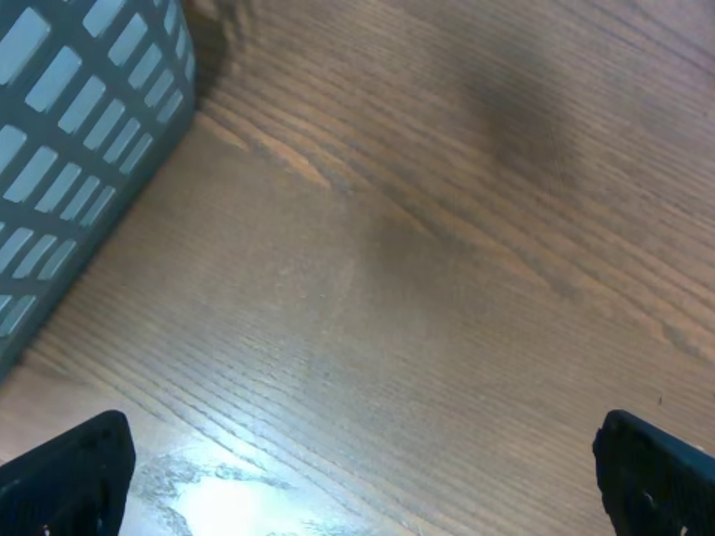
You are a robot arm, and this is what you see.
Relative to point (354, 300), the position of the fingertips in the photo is lower.
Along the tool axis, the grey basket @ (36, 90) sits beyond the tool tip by 12 cm.
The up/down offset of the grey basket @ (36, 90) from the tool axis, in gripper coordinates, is 5 cm up.
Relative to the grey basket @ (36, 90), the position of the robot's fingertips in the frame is lower.
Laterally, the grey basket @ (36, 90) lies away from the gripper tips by 12 cm left.
